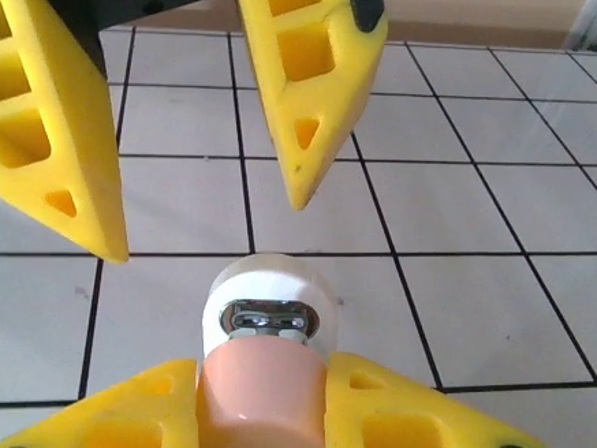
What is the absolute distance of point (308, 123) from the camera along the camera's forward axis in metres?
0.104

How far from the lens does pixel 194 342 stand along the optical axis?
12.41 inches

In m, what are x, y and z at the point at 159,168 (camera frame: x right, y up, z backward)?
(-0.108, 0.043, -0.408)

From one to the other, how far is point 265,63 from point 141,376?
0.059m

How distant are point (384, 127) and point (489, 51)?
22.5 centimetres

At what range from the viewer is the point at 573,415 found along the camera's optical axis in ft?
1.077

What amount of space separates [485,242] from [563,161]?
0.487 ft

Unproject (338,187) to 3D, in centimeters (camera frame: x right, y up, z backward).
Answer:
(3.0, 2.9, -42.7)

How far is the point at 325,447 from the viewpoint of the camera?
7.2 centimetres

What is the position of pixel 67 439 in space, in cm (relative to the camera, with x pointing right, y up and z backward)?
(-3.0, -2.8, -6.9)

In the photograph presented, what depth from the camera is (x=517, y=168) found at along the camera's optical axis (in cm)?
48.1

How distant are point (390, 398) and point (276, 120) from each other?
5.3cm

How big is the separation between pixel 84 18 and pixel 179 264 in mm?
229

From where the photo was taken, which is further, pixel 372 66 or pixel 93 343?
pixel 93 343

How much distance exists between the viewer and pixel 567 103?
0.572m

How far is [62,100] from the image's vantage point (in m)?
0.098

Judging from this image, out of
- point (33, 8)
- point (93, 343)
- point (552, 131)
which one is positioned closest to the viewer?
point (33, 8)

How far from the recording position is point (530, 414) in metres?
0.324

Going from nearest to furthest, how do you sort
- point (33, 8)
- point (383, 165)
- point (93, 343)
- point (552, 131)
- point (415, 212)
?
1. point (33, 8)
2. point (93, 343)
3. point (415, 212)
4. point (383, 165)
5. point (552, 131)

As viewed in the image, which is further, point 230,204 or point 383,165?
point 383,165

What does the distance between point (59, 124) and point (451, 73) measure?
54.4 cm

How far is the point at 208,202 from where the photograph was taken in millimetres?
393

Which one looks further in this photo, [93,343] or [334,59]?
[93,343]
